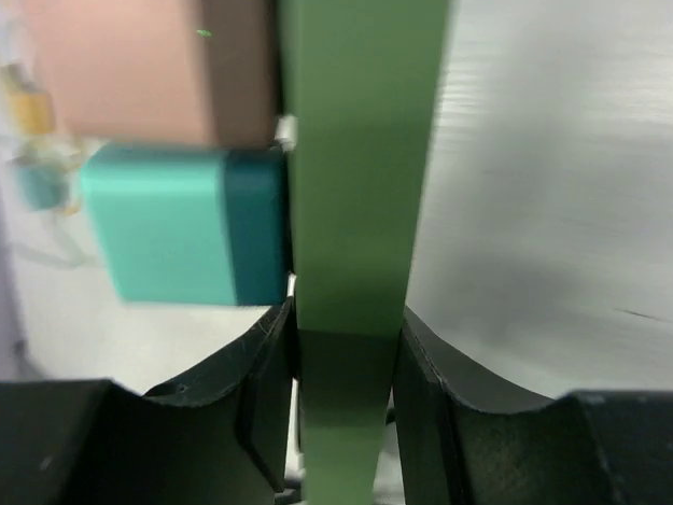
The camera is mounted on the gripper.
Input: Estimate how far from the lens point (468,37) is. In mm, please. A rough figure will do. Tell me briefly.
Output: Roughly 151 mm from the viewpoint.
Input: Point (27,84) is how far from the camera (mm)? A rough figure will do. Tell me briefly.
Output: Depth: 385 mm.
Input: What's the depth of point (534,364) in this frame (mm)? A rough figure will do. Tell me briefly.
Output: Around 159 mm.
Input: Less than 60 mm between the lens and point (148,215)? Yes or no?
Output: no
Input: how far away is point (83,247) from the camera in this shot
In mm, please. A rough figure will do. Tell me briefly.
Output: The depth is 390 mm.
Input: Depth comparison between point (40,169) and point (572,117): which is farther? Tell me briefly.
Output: Point (40,169) is the more distant one.
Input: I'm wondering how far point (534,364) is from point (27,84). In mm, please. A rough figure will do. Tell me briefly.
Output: They're about 461 mm apart.
